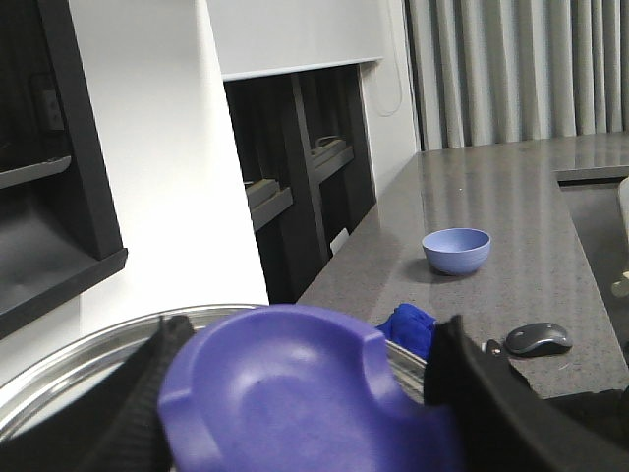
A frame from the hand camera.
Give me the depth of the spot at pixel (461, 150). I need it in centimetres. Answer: 229.1
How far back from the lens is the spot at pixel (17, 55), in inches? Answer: 16.6
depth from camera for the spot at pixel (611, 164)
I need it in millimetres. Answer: 1632
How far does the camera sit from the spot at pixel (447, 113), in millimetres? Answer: 2369
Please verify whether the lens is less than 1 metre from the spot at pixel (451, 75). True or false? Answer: false
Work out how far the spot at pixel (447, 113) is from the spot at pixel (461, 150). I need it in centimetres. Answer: 21.3
